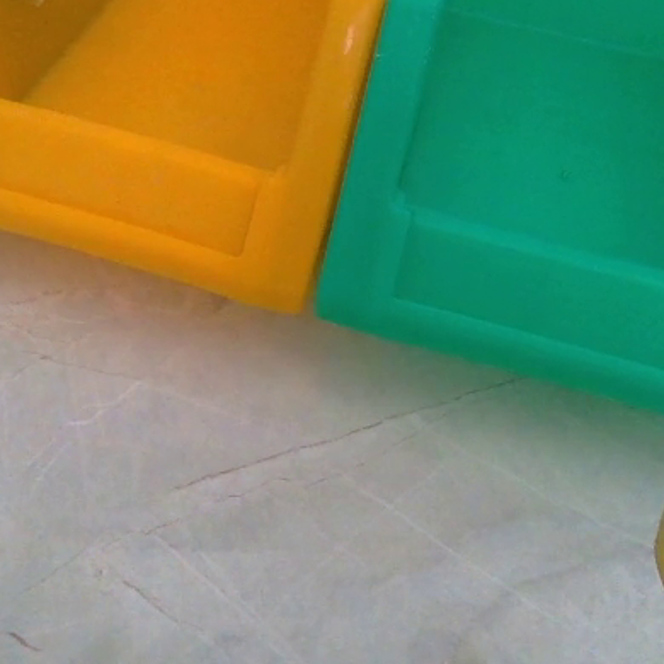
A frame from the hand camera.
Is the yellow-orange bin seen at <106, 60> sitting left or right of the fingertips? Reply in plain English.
To line up with the yellow-orange bin seen at <106, 60>, the gripper must shift left.
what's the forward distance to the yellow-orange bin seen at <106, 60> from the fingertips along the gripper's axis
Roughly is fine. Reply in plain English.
To be level with the yellow-orange bin seen at <106, 60>, the gripper must still advance 7 inches.
